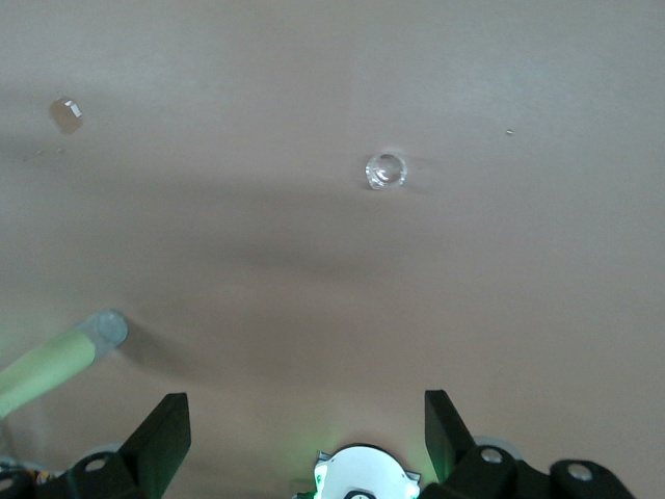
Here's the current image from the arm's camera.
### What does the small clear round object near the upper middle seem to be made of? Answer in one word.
Glass

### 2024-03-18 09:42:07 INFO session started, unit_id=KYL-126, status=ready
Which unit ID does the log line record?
The log line records the unit ID KYL-126.

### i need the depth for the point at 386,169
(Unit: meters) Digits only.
0.576

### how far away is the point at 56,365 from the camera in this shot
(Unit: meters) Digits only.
0.606

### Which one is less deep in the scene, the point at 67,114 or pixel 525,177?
pixel 525,177

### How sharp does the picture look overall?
Slightly soft and hazy

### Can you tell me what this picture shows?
A plain, dull beige-grey surface holds a small clear round object and a little brownish piece, with a pale green tube with a clear end at the left and black gripper parts along the bottom edge.

